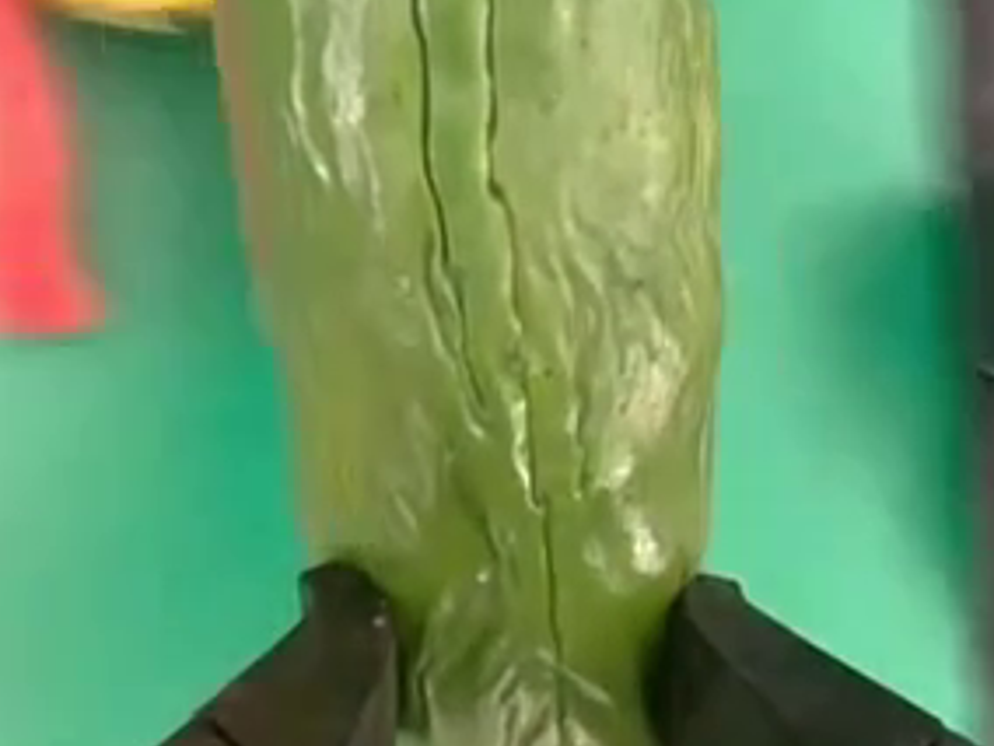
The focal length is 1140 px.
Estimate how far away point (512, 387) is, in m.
0.093
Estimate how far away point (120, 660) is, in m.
0.199
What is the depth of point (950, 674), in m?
0.241
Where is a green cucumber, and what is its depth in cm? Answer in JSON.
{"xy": [474, 243], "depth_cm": 9.2}
